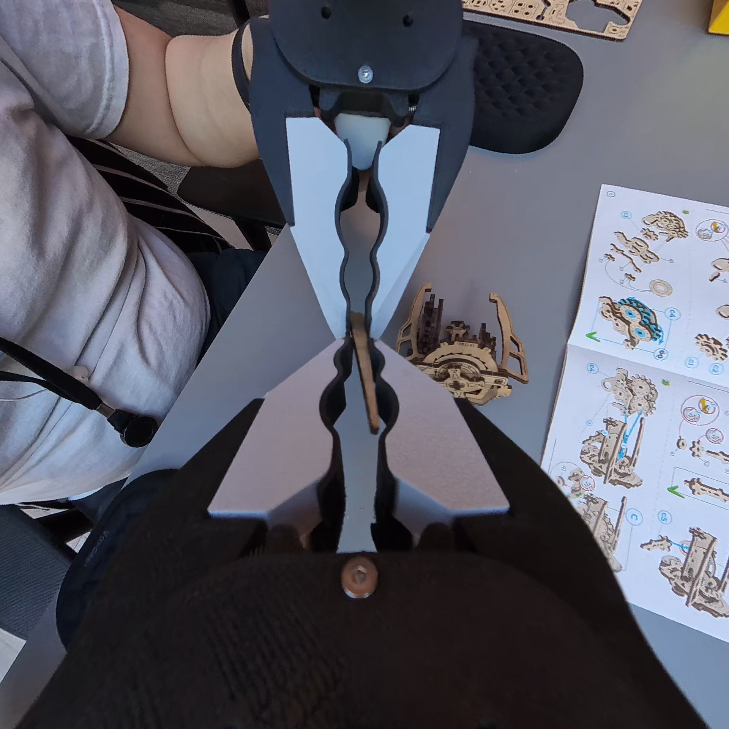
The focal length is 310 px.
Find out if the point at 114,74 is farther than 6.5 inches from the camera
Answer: Yep
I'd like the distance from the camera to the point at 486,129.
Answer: 10.7 inches
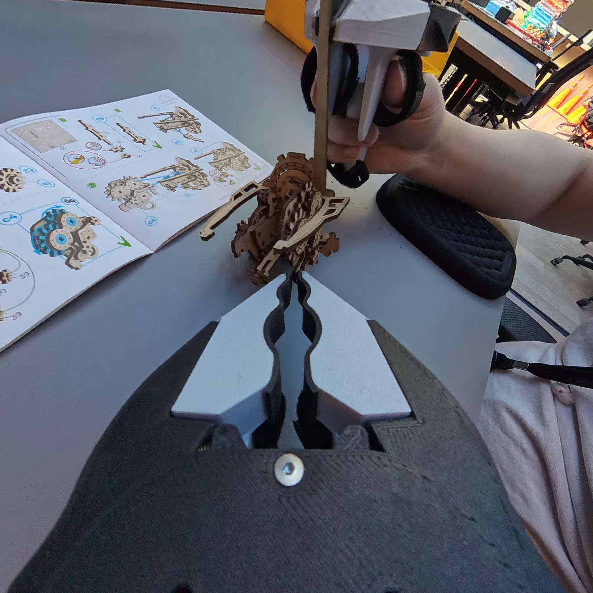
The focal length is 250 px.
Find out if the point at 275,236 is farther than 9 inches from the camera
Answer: Nope
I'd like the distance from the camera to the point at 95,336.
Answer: 5.3 inches
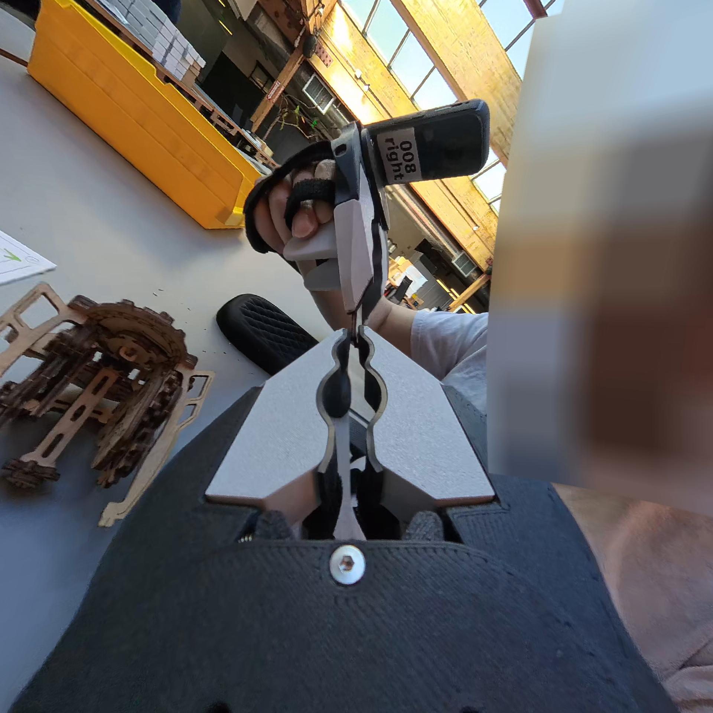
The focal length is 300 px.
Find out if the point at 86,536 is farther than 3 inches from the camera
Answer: Yep
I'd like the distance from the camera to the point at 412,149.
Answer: 9.0 inches
